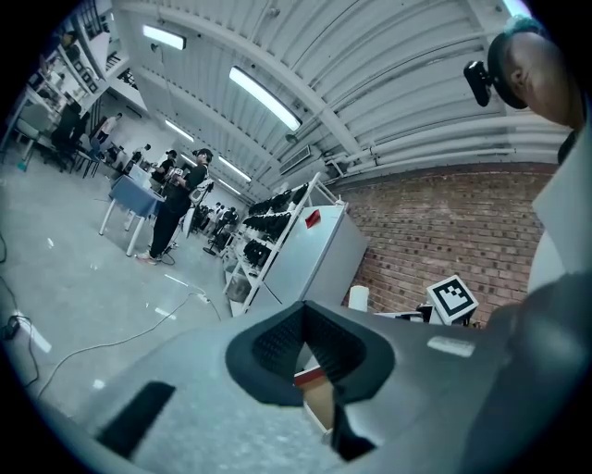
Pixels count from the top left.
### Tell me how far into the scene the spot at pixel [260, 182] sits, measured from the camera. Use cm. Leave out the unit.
464.9

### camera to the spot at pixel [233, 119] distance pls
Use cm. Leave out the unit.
238.4

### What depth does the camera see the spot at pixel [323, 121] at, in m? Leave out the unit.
1.551

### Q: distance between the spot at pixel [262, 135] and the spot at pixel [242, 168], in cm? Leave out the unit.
193.3

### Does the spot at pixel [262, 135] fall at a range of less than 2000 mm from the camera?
No

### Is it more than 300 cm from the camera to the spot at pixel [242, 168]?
Yes

